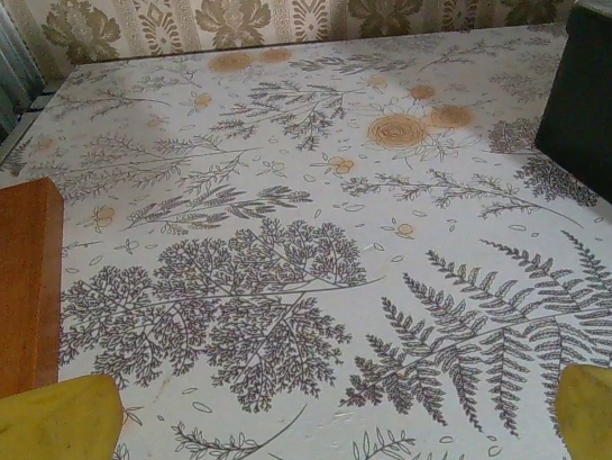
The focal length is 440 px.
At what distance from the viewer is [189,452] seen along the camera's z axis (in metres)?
0.165

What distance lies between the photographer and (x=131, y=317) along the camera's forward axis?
0.212 metres

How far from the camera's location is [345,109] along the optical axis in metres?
0.323

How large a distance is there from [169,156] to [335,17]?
221 millimetres

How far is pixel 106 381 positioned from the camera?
0.093 meters

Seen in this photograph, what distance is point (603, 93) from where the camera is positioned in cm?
21.6

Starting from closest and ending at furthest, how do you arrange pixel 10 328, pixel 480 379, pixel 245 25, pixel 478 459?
pixel 478 459
pixel 480 379
pixel 10 328
pixel 245 25

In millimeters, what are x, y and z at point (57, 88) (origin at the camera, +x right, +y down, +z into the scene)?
(-237, -136, 429)

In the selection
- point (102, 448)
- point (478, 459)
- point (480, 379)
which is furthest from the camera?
point (480, 379)

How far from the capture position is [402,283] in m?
0.209

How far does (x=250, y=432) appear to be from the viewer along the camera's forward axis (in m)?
0.168

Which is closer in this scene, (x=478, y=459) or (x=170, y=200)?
(x=478, y=459)

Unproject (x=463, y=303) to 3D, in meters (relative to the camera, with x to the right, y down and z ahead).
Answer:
(0.073, 0.034, 0.198)

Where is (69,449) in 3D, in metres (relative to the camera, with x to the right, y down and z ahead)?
(-0.043, 0.040, 0.080)

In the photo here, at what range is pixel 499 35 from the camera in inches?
15.31

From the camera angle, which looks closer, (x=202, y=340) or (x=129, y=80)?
(x=202, y=340)

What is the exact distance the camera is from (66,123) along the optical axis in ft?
1.141

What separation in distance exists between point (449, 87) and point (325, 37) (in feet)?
0.488

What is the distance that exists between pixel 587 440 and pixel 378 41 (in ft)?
1.269

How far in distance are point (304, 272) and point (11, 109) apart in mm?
376

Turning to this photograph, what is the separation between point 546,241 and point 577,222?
0.079ft

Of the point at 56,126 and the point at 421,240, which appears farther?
the point at 56,126

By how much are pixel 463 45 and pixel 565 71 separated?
0.166 m
